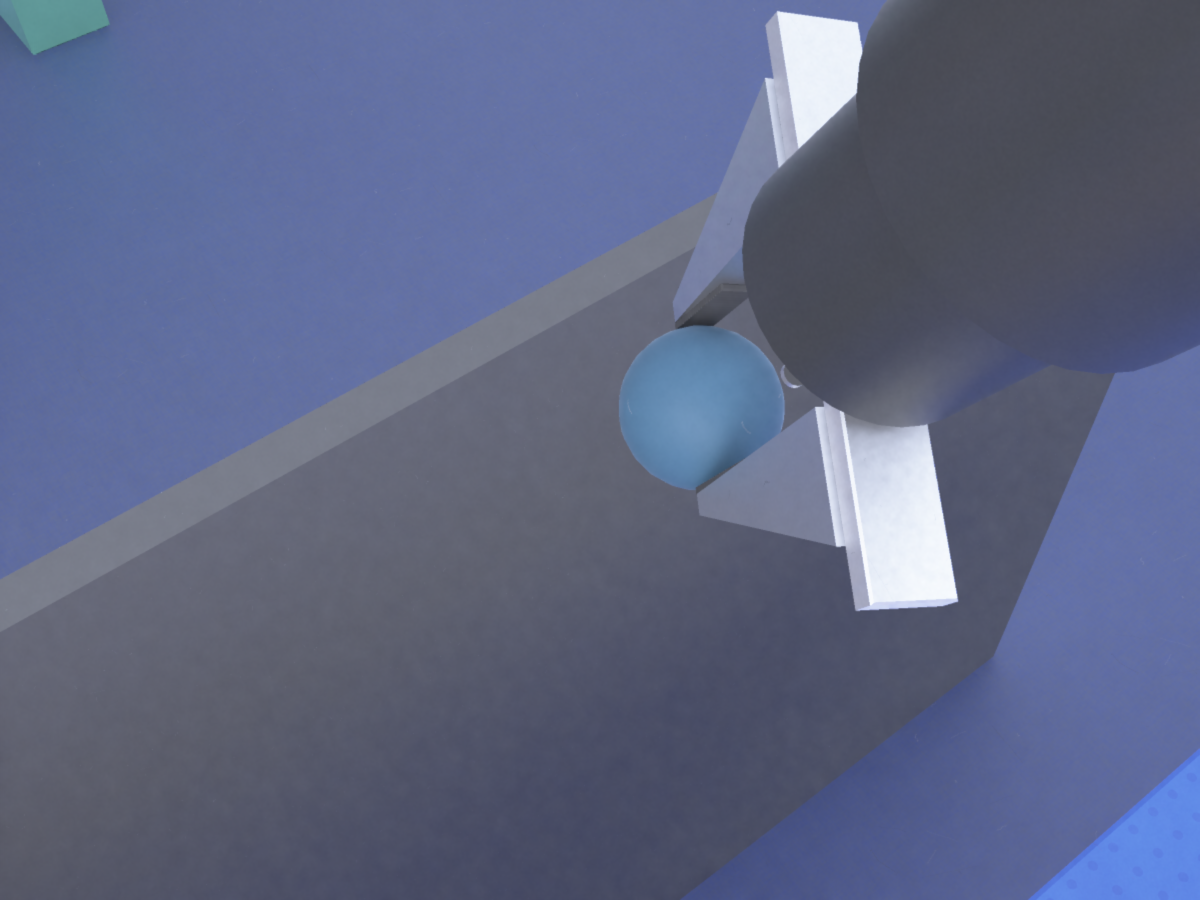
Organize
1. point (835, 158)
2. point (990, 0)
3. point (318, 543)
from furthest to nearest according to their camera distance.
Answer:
point (318, 543), point (835, 158), point (990, 0)

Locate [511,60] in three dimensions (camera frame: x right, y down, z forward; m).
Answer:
(-0.127, -0.560, 1.949)

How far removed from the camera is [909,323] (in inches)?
8.50

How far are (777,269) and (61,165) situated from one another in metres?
1.789

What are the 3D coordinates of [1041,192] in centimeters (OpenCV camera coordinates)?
(5.6, -3.3, 17.3)

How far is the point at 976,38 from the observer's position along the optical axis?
0.174m

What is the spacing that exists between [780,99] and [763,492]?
0.262ft

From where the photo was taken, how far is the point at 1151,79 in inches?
6.01

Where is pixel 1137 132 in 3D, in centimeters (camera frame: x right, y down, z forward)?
(6.3, -3.7, 15.8)

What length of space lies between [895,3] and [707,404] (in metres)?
0.124

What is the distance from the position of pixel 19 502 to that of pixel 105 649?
1.083 meters

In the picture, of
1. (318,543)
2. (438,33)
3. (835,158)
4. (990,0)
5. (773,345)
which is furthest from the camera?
(438,33)

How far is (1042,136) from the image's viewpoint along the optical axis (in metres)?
0.168

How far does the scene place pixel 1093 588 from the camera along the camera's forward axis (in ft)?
4.549

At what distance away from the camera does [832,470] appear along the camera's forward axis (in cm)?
25.5

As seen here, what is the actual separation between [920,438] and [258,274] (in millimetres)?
1525

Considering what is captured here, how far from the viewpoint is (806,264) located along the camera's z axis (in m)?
0.228

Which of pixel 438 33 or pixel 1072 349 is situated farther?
pixel 438 33

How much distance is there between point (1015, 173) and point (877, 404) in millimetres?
72

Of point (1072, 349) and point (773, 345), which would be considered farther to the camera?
point (773, 345)

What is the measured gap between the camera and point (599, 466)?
625mm

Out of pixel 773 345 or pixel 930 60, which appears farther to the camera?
pixel 773 345

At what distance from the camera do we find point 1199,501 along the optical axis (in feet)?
4.763
